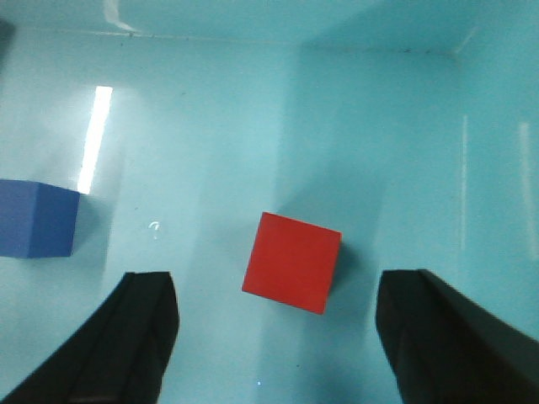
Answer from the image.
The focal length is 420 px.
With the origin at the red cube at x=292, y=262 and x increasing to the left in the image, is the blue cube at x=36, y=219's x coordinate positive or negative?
Positive.
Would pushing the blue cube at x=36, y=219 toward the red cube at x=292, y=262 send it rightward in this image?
Yes.
